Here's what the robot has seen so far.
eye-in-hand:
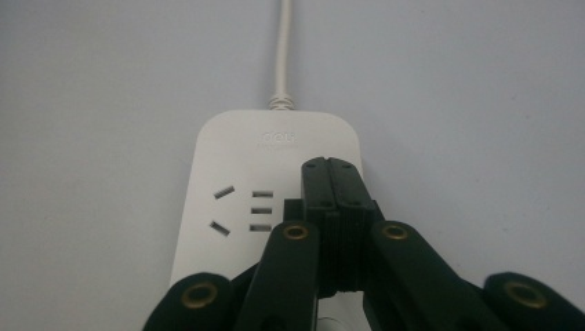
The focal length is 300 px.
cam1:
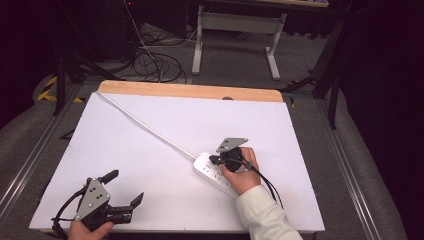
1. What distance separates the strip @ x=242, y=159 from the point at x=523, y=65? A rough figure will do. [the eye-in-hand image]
0.20 meters.
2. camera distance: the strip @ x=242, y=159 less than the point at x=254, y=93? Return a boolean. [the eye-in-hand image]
True
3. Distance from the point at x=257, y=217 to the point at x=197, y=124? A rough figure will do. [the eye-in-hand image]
0.08 meters.
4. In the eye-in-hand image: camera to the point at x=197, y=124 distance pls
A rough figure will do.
0.16 meters.
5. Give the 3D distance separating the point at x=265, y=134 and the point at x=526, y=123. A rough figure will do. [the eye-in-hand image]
0.16 meters.
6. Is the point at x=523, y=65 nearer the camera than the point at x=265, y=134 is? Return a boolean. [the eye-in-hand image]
False
